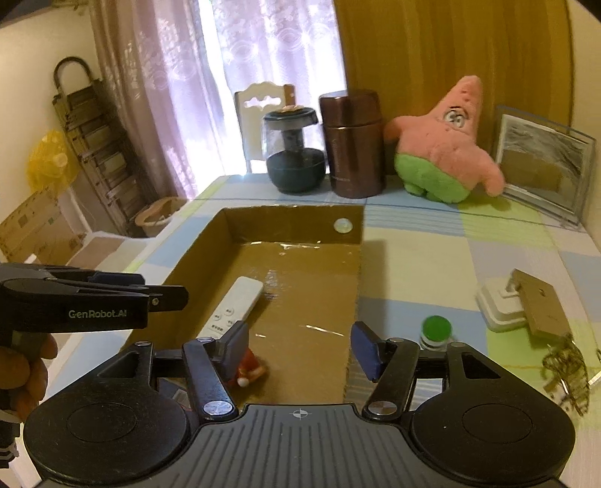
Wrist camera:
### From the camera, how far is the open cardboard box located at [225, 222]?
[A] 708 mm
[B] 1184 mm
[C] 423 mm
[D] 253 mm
C

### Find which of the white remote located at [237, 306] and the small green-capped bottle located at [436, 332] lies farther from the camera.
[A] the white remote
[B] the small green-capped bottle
A

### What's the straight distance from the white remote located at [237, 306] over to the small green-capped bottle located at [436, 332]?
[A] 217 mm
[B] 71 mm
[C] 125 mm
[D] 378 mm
A

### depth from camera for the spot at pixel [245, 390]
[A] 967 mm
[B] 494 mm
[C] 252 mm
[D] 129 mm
C

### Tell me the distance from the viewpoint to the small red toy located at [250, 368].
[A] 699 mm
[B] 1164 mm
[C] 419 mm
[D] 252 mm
D

